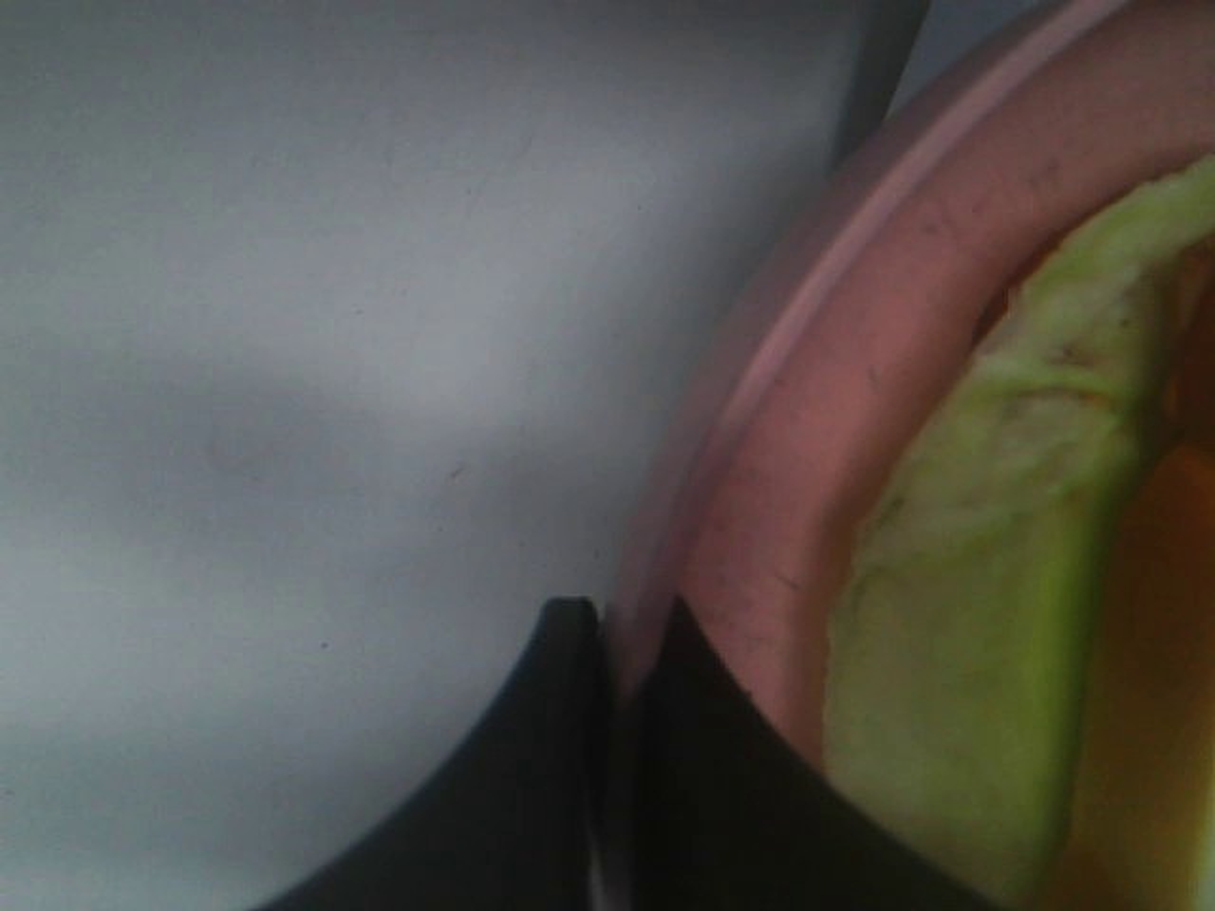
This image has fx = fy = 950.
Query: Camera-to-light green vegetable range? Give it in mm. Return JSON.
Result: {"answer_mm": 131}
